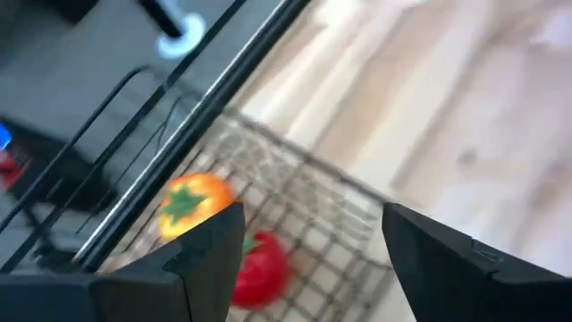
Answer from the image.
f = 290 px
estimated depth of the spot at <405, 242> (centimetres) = 8.9
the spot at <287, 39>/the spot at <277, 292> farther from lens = spot at <287, 39>
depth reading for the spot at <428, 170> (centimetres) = 29.3
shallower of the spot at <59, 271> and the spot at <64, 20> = spot at <59, 271>
